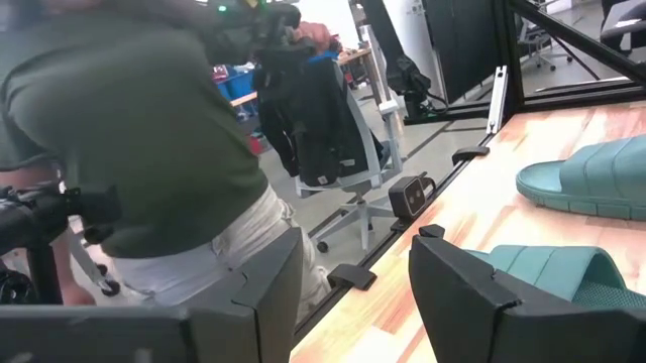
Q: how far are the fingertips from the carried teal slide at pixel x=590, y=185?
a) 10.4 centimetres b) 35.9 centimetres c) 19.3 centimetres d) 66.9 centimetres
b)
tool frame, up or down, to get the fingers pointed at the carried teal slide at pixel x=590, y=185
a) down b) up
a)
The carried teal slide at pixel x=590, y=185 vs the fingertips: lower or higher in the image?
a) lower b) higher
b)
